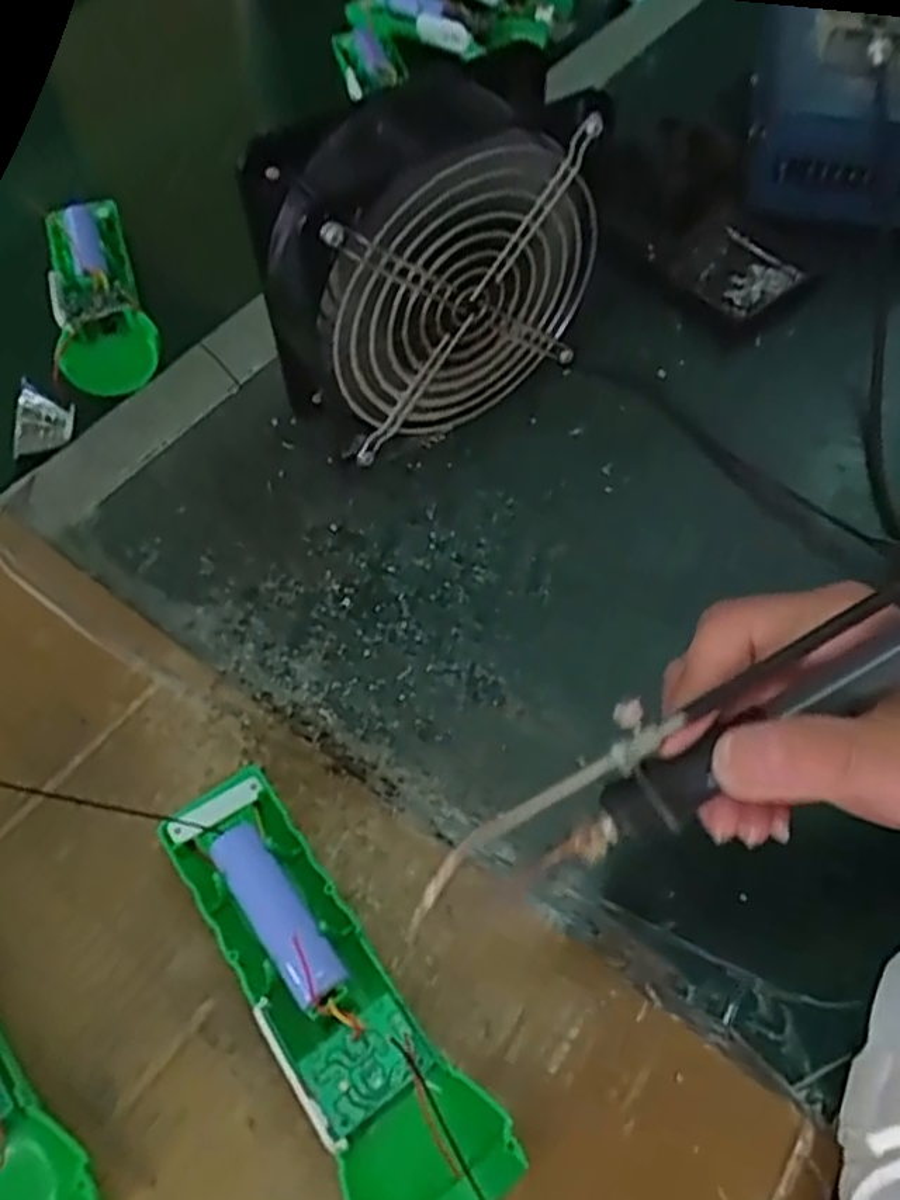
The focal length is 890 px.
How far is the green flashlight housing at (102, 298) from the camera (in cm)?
48.4
